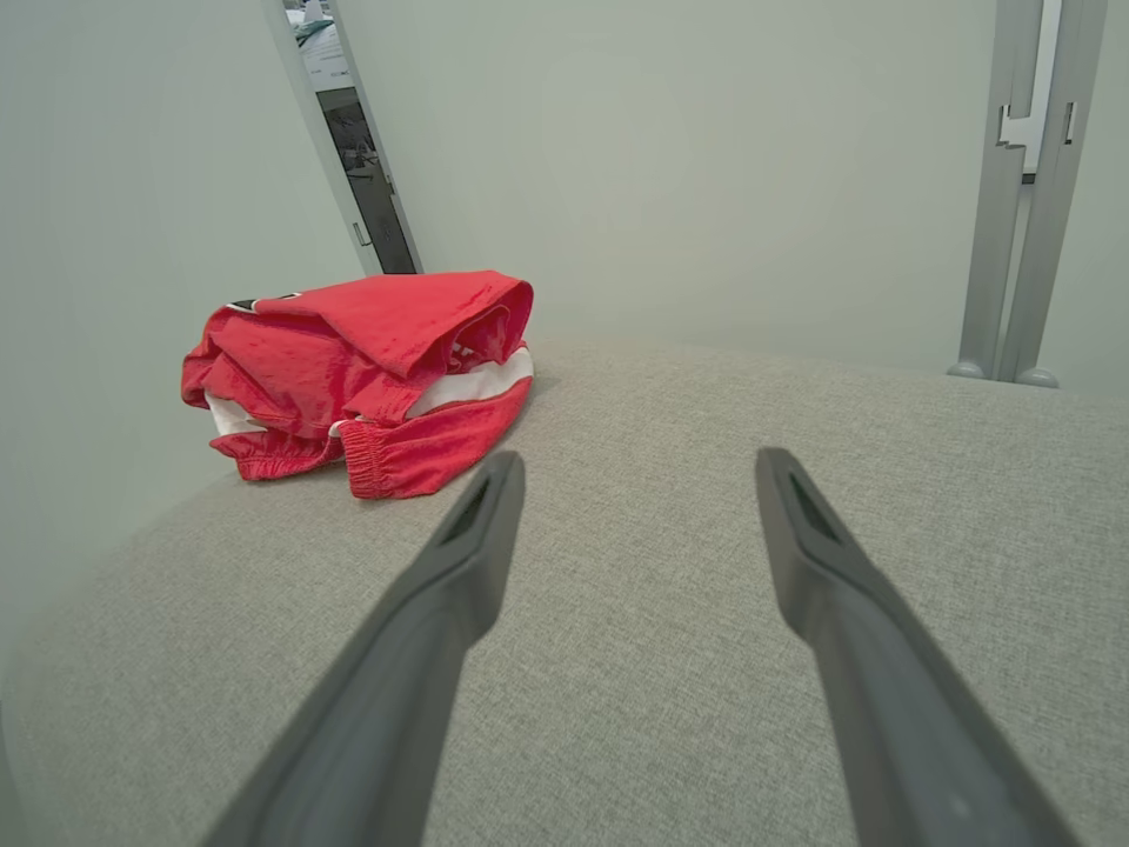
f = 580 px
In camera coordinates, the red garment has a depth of 38.3 cm.
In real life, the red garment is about 26.4 cm long.
